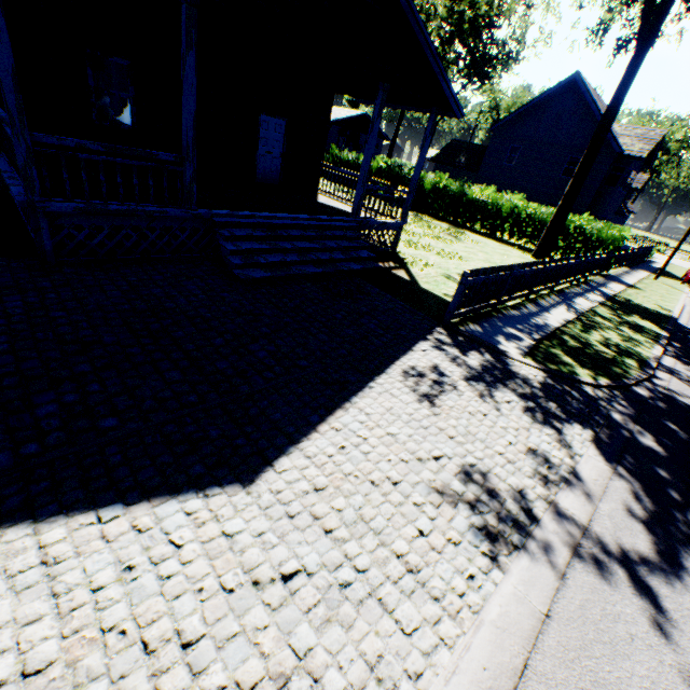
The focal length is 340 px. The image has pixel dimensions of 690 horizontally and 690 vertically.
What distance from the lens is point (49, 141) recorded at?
5379 millimetres

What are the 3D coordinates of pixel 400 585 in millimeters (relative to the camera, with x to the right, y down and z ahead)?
(445, 1932, 2766)

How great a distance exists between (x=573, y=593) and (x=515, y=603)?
0.63 meters

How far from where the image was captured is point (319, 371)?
516 centimetres

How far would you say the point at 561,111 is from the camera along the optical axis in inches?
1088

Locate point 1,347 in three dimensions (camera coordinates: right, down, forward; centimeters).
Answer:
(-412, 3, 414)

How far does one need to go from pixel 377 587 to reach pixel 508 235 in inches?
886

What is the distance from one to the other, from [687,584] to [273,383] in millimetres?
4879

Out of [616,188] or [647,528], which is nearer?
[647,528]

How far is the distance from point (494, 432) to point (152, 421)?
426 centimetres

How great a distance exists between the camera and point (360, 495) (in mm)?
3385

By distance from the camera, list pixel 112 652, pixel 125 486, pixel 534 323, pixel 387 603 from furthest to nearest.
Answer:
pixel 534 323, pixel 125 486, pixel 387 603, pixel 112 652

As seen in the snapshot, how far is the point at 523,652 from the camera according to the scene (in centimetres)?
259

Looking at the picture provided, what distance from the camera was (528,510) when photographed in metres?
3.75

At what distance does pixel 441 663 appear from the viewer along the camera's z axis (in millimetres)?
2406

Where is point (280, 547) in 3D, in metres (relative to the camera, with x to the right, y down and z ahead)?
(-0.52, 1.64, 2.80)

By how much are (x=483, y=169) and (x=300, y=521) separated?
37340 millimetres

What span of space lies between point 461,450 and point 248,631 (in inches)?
116

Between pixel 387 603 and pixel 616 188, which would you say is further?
pixel 616 188

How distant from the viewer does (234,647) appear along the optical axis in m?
2.22

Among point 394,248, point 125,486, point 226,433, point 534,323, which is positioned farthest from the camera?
point 394,248

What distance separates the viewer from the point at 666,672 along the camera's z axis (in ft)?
8.84

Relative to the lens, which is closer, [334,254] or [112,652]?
[112,652]
